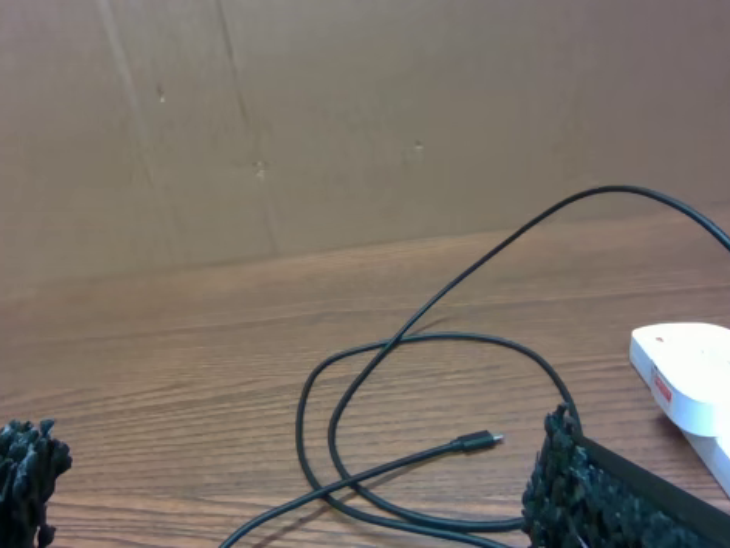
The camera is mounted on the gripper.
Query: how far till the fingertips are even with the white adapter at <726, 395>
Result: about 130 millimeters
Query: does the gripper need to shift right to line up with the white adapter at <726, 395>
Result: yep
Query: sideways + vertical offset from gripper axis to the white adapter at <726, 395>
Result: 215 millimeters right, 91 millimeters down
